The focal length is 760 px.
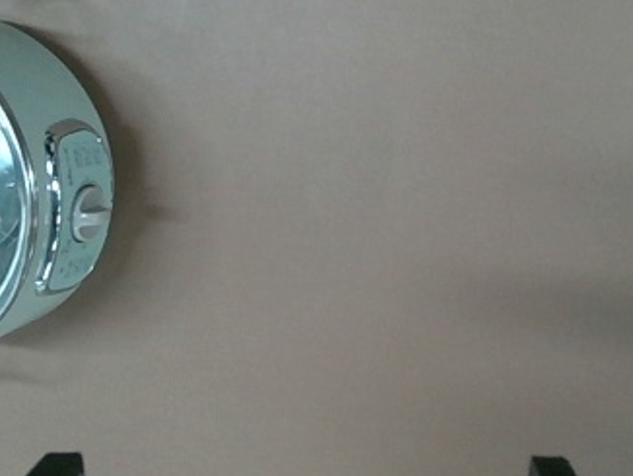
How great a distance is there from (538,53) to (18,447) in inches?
21.54

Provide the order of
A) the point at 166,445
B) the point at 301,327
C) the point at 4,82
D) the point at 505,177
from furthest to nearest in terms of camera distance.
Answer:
the point at 166,445 → the point at 301,327 → the point at 505,177 → the point at 4,82

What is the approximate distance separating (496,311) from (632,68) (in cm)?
20.8

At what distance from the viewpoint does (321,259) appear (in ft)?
1.964

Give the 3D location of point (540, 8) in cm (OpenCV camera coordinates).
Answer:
(16.4, -16.8, 53.6)

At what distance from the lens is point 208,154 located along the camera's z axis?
0.596m

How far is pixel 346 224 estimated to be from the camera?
590 mm

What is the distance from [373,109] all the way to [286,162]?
79 millimetres

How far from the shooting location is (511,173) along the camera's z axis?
562mm

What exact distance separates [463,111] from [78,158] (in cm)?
27.8

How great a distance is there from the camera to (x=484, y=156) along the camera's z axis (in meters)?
0.563

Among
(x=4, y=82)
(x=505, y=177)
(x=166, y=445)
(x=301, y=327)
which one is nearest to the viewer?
(x=4, y=82)

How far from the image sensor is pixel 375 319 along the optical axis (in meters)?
0.602

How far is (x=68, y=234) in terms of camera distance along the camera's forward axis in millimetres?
516

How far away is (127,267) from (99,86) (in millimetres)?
147

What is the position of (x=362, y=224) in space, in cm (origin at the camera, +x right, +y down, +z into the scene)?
(3.6, -1.1, 58.8)

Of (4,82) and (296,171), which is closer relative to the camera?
(4,82)

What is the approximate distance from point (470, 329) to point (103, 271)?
302 mm

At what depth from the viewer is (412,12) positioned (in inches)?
21.66

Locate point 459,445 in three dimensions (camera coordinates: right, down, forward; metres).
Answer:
(0.116, 0.168, 0.612)

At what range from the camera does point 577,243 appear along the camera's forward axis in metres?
0.565

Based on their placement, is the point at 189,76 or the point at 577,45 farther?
the point at 189,76

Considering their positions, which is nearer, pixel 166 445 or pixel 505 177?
pixel 505 177
